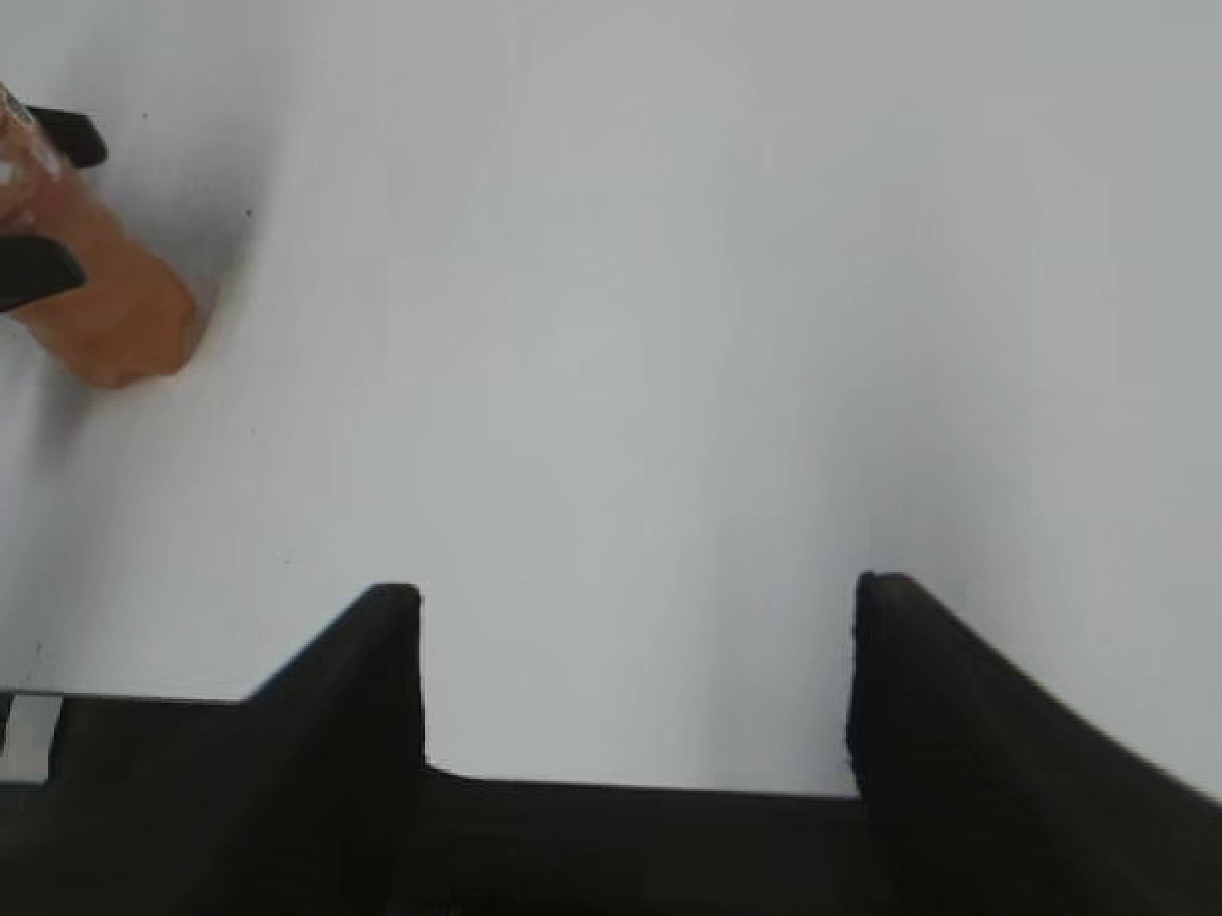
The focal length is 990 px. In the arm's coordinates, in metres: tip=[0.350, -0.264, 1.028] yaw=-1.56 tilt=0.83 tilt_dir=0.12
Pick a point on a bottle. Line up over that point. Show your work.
Bottle: at (117, 331)
Spot straight below the gripper: (712, 792)
Gap right in the picture ≈ -0.231 m
Gap up in the picture ≈ 0.181 m
Picture right, in the arm's axes = (cos(yaw), sin(yaw)) = (cos(-1.56), sin(-1.56)) = (0.011, -1.000)
Picture up, in the arm's axes = (-sin(yaw), cos(yaw)) = (1.000, 0.011)
Move = gap right * picture right + gap up * picture up = -0.231 * (0.011, -1.000) + 0.181 * (1.000, 0.011) = (0.178, 0.233) m
New position = tip + move = (0.350, -0.264) + (0.178, 0.233) = (0.528, -0.031) m
Length of the move = sqrt(0.178^2 + 0.233^2) = 0.293 m
Lined up already (within 0.02 m)? 0.293 >= 0.02, so no
